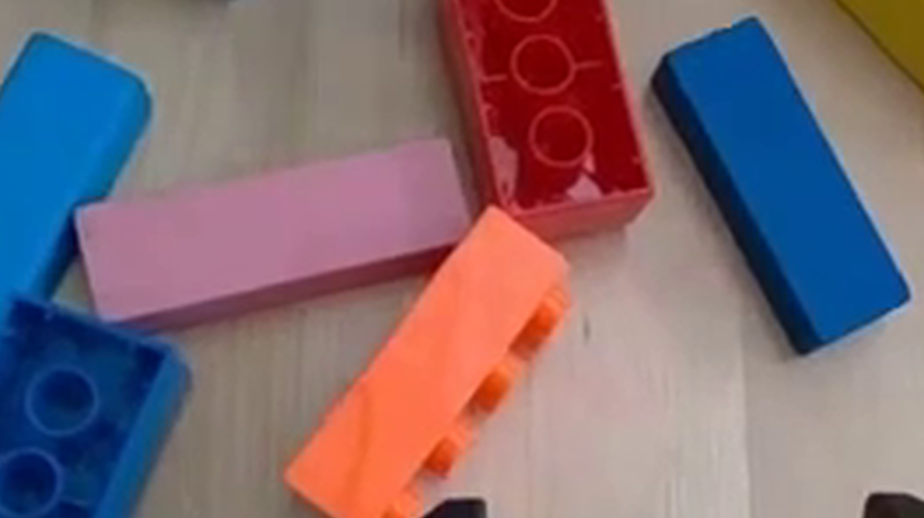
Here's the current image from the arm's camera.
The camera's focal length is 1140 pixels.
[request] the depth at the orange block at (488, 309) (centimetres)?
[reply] ~21.0 centimetres
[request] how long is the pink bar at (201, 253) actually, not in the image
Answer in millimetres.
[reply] ~75 millimetres
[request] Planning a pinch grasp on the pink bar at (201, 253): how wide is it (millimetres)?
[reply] ~25 millimetres
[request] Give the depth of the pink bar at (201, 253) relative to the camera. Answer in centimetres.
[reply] ~22.2 centimetres
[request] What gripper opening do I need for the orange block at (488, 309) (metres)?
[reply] ~0.022 metres
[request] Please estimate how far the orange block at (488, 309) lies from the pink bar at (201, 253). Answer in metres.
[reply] ~0.059 metres
